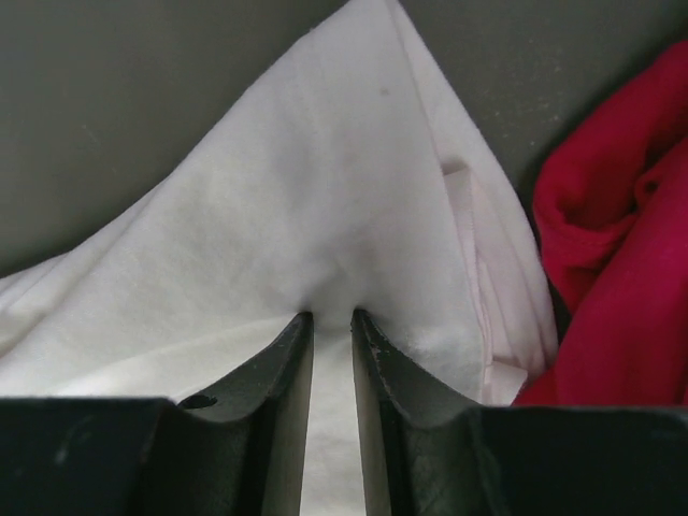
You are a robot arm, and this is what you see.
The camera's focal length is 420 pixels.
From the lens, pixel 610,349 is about 0.113 metres away.
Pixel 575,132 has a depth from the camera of 0.113 metres.
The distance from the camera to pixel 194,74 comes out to 0.122 metres.
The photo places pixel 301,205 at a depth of 0.128 metres.
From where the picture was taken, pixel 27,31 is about 0.123 metres away.
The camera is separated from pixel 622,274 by 0.104 metres.
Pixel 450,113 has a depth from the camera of 0.114 metres.
